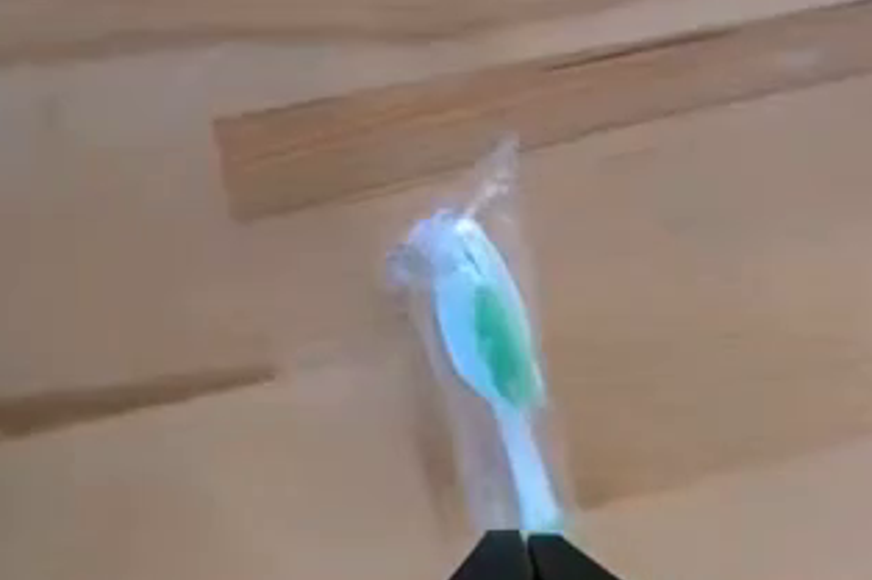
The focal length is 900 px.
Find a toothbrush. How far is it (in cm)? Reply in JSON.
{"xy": [481, 314], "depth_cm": 16.8}
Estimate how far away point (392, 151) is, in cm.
15.7
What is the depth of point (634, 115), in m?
0.166
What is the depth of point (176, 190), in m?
0.150
